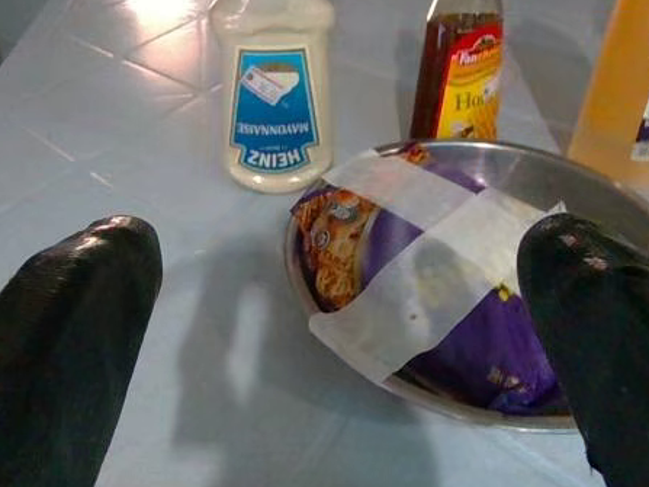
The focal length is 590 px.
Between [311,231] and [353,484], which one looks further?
[311,231]

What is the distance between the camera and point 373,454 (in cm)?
20.5

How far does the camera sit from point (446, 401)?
0.626 feet

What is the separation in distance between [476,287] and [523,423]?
0.056m

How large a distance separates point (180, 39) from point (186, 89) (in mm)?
110

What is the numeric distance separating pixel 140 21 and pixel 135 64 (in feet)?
0.365

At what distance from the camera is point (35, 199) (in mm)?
327

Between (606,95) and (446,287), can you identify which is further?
(606,95)

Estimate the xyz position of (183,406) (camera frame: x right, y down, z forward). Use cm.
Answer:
(-5.2, 6.0, 22.0)

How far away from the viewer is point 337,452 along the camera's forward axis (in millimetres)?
206

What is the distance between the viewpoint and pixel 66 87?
1.465 ft

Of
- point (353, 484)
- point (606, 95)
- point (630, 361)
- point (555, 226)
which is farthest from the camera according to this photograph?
point (606, 95)

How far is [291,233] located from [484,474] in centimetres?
11.5

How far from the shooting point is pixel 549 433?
0.696 feet

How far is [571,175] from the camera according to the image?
0.947 feet

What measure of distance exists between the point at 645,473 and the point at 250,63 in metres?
0.250

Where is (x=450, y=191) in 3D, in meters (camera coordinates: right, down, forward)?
(0.056, -0.023, 0.264)

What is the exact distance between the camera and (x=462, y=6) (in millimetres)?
293

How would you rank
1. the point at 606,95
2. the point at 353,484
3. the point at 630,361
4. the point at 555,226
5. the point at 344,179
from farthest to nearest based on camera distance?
the point at 606,95 > the point at 344,179 > the point at 353,484 > the point at 555,226 > the point at 630,361

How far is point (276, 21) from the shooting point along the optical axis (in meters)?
0.271

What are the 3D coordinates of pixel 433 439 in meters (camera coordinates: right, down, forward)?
(0.038, 0.068, 0.210)

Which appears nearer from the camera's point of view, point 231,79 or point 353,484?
point 353,484
